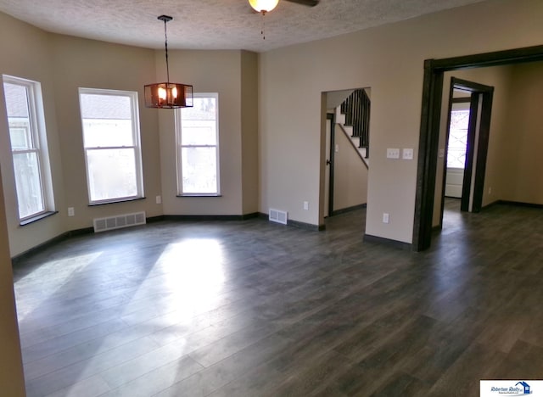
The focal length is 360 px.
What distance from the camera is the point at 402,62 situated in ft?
14.3

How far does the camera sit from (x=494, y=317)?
2.95 meters

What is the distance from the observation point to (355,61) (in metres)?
4.78

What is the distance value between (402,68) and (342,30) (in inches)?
37.6

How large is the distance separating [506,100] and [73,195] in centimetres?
793

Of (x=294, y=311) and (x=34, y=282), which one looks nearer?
(x=294, y=311)

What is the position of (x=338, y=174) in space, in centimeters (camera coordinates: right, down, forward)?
(124, -45, 659)

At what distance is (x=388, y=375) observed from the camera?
7.33 ft

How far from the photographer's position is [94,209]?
17.9 feet

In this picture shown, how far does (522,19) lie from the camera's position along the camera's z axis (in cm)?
341

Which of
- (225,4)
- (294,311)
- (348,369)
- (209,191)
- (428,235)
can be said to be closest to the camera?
(348,369)

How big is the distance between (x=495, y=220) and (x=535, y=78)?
298cm

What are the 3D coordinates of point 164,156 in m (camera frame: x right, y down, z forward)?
(-1.81, -0.71, 6.05)

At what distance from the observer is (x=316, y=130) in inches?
212

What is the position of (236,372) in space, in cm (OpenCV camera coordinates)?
(-22, 111, 227)

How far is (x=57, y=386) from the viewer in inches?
84.7

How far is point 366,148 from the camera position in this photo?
712 centimetres

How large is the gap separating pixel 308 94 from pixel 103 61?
10.1 ft

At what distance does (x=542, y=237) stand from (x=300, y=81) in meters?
4.19

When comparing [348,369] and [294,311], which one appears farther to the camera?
[294,311]

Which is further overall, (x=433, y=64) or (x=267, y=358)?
(x=433, y=64)

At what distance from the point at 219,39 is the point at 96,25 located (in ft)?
5.18

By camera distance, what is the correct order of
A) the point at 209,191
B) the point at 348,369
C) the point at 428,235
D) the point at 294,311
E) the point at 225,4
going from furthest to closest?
the point at 209,191
the point at 428,235
the point at 225,4
the point at 294,311
the point at 348,369
